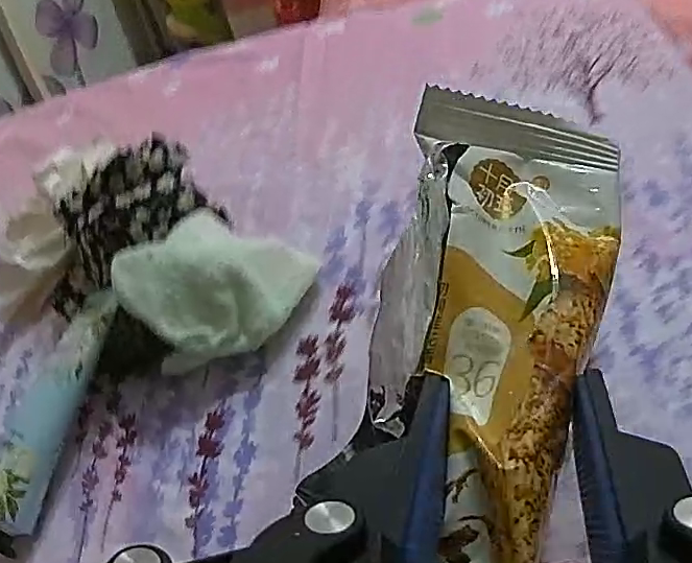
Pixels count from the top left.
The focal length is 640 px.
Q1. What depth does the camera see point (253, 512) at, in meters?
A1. 0.198 meters

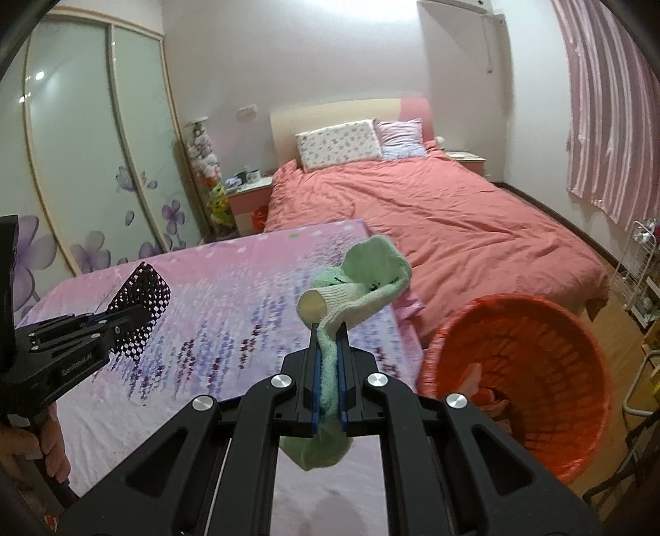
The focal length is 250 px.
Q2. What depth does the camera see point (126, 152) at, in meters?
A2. 1.150 meters

